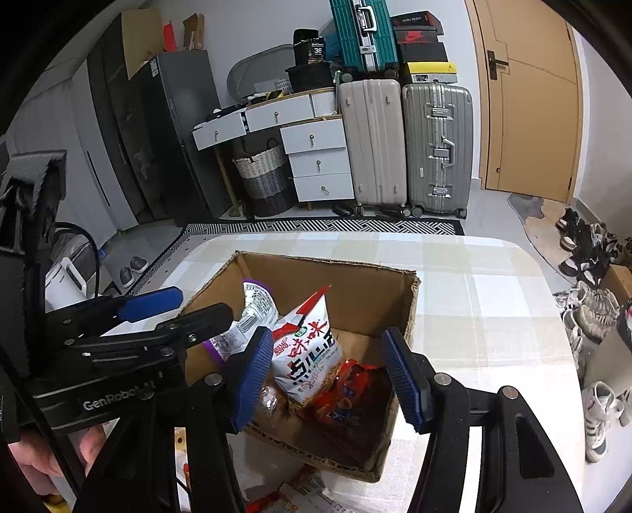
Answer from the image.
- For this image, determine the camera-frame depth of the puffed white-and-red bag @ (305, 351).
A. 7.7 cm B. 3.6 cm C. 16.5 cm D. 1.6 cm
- C
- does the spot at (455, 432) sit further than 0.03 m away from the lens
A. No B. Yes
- B
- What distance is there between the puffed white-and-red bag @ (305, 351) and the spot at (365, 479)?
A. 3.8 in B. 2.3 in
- A
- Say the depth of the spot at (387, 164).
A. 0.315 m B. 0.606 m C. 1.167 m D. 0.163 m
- C
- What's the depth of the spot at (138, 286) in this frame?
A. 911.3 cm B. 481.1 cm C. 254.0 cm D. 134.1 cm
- D
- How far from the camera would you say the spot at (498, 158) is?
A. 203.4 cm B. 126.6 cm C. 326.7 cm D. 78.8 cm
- B
